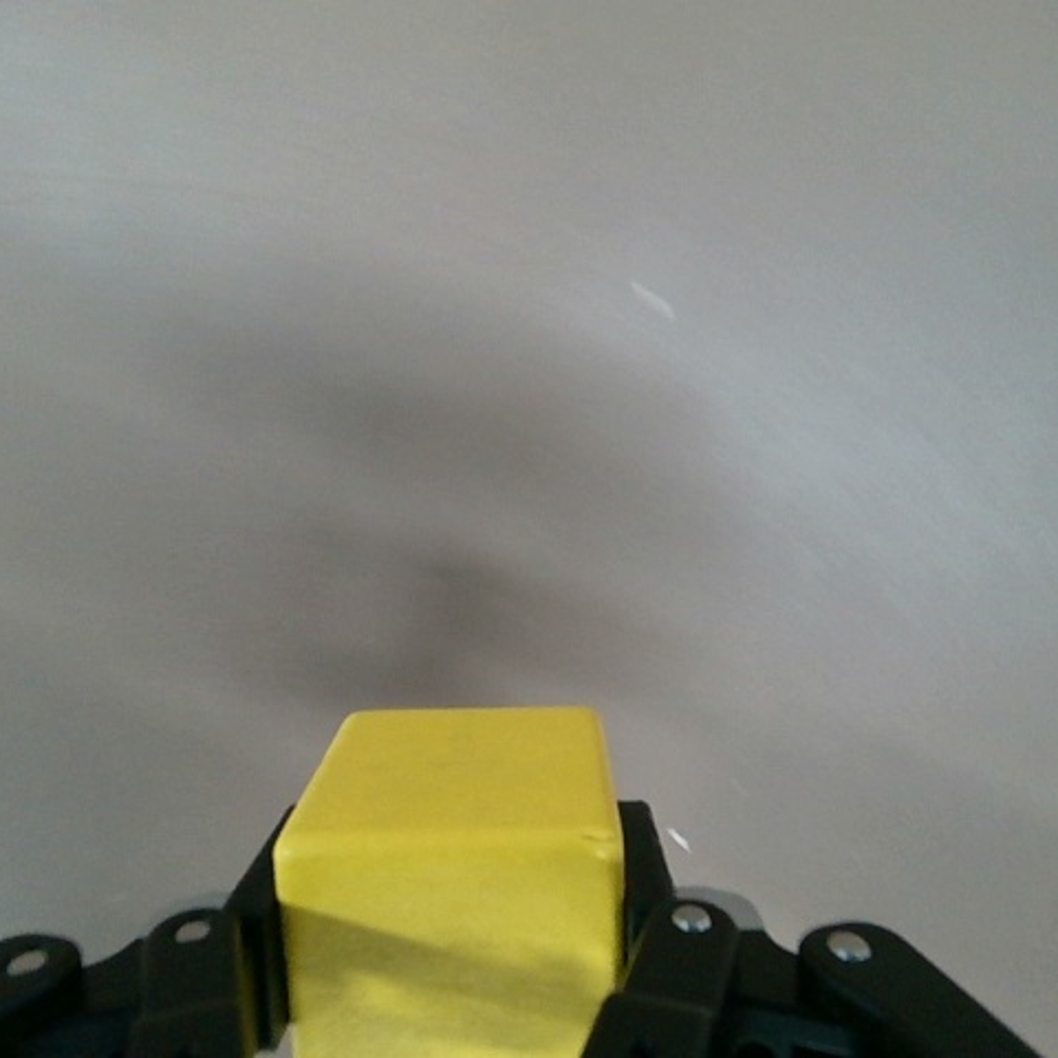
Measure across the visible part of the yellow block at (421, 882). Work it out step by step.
Real size ≈ 5.0 cm
Opposite edges: (276, 882), (622, 882)
Size in pixels = 622 - 276 = 346 px
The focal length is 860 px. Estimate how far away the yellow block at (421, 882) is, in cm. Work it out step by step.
Distance from the camera = focal length · real size / size in pixels = 860 · 5.0 / 346 = 12.4 cm
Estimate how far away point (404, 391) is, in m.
0.263
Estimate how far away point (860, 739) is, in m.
0.259
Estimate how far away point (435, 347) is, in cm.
26.0
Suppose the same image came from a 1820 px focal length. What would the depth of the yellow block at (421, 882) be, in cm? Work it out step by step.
Distance from the camera = focal length · real size / size in pixels = 1820 · 5.0 / 346 = 26.3 cm
